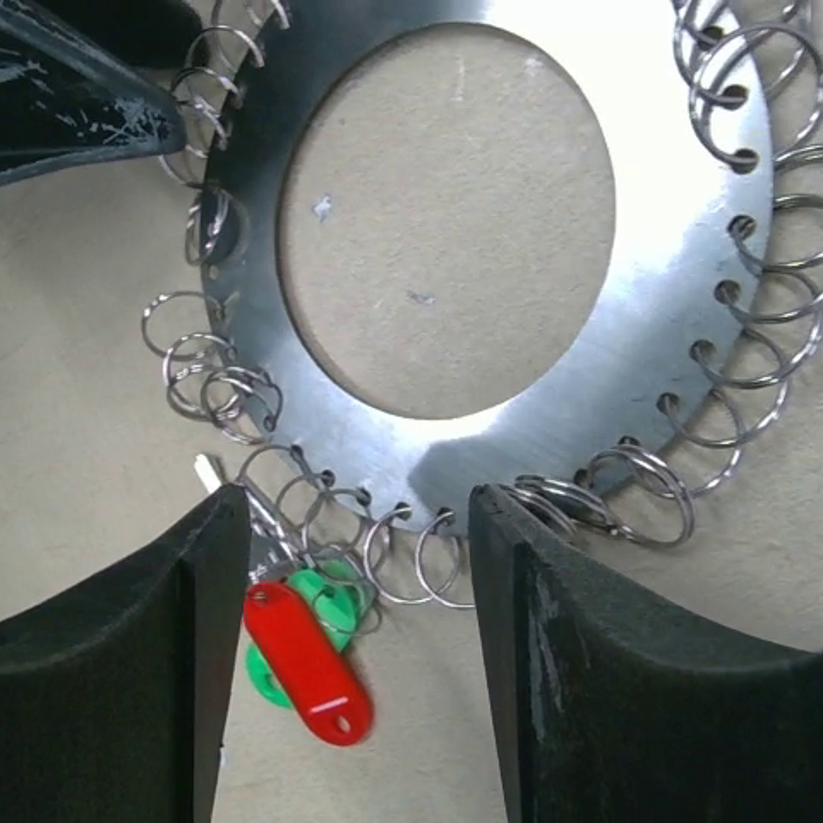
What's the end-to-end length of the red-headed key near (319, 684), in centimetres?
Roughly 4.8 cm at its longest.

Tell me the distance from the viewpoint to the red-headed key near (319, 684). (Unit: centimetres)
Close to 19.3 cm.

